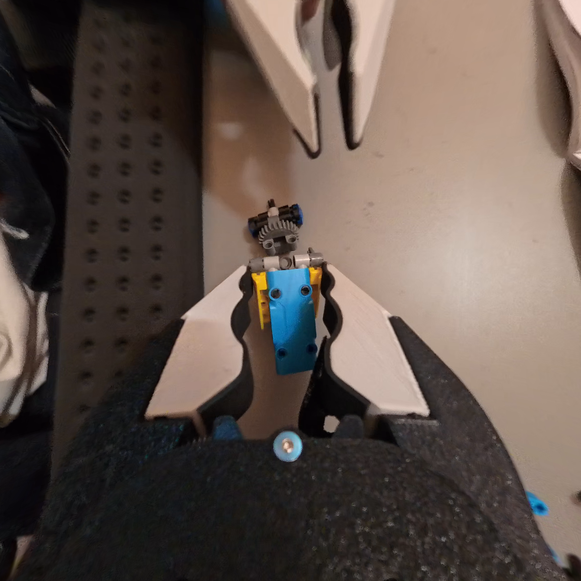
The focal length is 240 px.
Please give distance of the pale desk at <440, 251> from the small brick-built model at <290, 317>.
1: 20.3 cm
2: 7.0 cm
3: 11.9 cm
3
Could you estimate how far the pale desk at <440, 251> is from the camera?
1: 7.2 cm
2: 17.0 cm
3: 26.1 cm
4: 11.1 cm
2
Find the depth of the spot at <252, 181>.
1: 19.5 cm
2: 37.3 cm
1
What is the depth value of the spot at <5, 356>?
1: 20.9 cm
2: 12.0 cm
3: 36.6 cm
1
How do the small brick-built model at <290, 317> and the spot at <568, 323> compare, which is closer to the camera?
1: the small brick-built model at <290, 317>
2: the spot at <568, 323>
1
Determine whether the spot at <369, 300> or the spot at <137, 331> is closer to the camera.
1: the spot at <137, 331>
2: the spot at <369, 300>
2
